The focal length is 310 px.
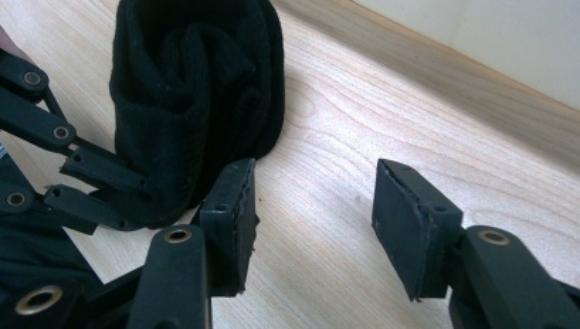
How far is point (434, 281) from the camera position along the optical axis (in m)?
0.071

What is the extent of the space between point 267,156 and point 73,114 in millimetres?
135

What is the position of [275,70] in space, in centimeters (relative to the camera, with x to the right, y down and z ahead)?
(-0.6, -4.2, 13.6)

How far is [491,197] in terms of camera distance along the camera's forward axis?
124 millimetres

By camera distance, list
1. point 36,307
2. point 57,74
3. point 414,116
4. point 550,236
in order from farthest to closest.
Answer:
1. point 57,74
2. point 414,116
3. point 550,236
4. point 36,307

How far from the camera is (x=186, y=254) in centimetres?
6.1

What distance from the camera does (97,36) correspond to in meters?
0.210

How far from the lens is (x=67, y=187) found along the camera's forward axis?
12.2 cm

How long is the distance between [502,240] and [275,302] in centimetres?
9.3

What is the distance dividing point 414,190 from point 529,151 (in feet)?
0.274

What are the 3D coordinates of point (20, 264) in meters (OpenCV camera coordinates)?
(-0.202, 0.075, 0.229)

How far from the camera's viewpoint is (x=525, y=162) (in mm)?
125

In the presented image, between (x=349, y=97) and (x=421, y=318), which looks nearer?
(x=421, y=318)

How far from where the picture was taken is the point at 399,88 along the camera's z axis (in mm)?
147

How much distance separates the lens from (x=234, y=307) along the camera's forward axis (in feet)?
0.440

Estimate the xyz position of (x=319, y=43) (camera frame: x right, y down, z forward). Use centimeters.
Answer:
(1.6, -6.5, 16.5)

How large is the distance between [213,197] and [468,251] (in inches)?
2.25

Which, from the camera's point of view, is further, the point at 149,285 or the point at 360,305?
the point at 360,305

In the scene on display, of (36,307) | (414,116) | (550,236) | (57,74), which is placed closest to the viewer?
(36,307)

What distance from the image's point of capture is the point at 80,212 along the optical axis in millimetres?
123

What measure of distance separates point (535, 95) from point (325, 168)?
0.095 meters

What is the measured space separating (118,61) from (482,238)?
0.140 meters

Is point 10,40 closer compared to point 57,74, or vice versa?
point 10,40
